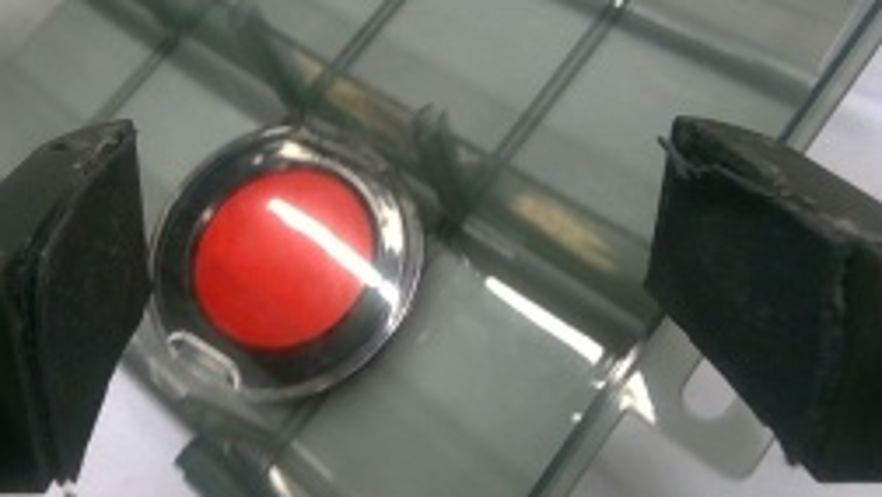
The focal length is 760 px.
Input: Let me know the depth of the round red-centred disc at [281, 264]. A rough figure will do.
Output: Approximately 0.16 meters
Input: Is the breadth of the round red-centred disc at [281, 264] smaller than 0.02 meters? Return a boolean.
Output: False
